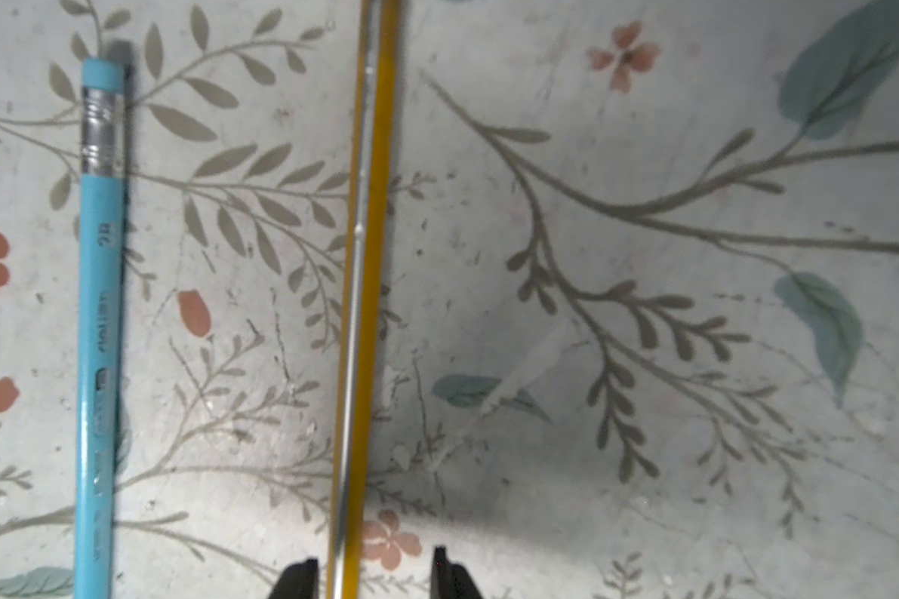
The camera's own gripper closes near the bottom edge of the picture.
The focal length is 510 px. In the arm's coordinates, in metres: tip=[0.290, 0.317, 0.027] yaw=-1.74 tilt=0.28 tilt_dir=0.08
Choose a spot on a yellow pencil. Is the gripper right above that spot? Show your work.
Yellow pencil: pixel (365, 251)
Spot straight below the gripper: (388, 530)
Offset right in the image: about -0.005 m
Offset up in the image: about 0.058 m
Image right, in the arm's axes = (cos(yaw), sin(yaw)) = (cos(-1.74), sin(-1.74)) = (-0.168, -0.986)
Image up, in the arm's axes = (-sin(yaw), cos(yaw)) = (0.986, -0.168)
Move = offset right * image right + offset up * image up = -0.005 * (-0.168, -0.986) + 0.058 * (0.986, -0.168) = (0.058, -0.005) m
Target = tip + move = (0.290, 0.317) + (0.058, -0.005) = (0.348, 0.312) m
Distance to move = sqrt(0.058^2 + (-0.005)^2) = 0.058 m
Lined up (within 0.02 m)? 0.058 >= 0.02, so no
